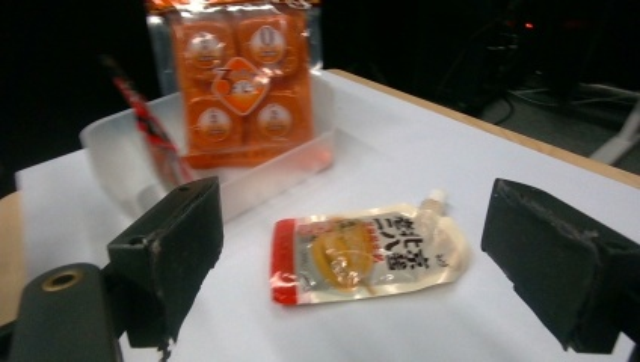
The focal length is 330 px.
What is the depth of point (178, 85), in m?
0.367
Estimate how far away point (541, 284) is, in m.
0.068
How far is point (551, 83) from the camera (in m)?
1.665
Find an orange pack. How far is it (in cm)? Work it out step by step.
Pixel: (240, 41)
Edge pixels: (180, 84), (308, 76)
Size in pixels = √((308 − 180)² + (84 − 76)²) = 128 px
Real size ≈ 14.3 cm
Distance = focal length × real size / size in pixels = 330 × 14.3 / 128 = 36.9 cm
